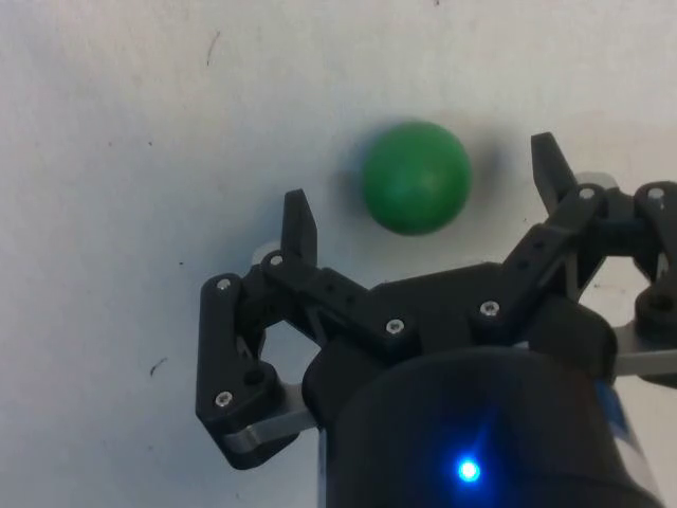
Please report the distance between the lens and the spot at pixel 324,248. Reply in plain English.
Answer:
About 0.288 metres from the camera.
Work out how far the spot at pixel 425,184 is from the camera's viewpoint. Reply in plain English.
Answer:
0.223 metres.
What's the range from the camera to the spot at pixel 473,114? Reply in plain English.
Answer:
Depth: 0.252 metres.
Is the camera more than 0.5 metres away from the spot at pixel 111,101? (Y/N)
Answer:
N
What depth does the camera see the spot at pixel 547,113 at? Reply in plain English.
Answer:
About 0.253 metres.
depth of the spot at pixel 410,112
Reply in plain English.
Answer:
The camera is 0.249 metres from the spot at pixel 410,112.
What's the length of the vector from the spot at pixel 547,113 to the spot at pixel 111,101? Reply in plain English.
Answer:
Looks like 0.166 metres.
